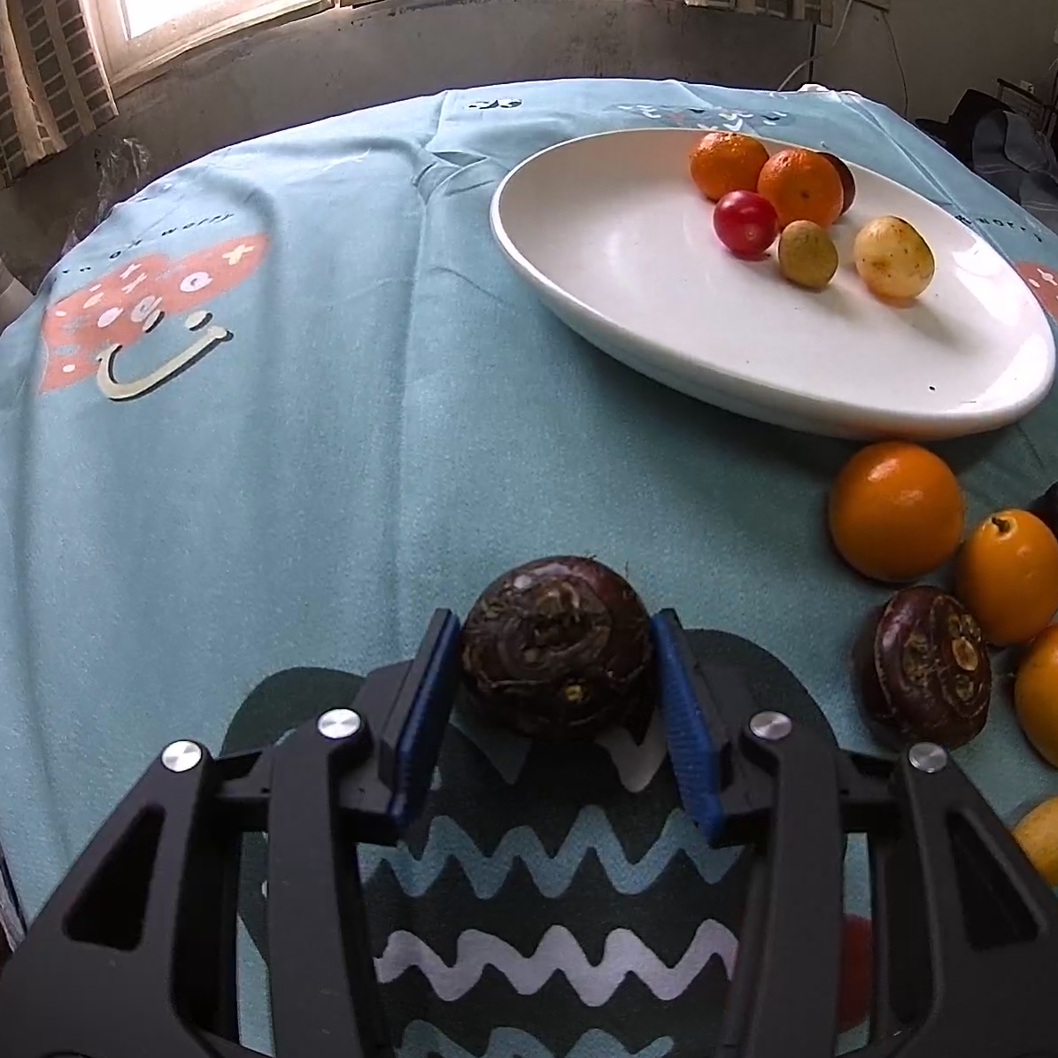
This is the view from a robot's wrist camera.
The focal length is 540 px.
(1) How wide does the dark purple fruit @ [554, 642] measure? No need to be exact.
Solution: 0.04 metres
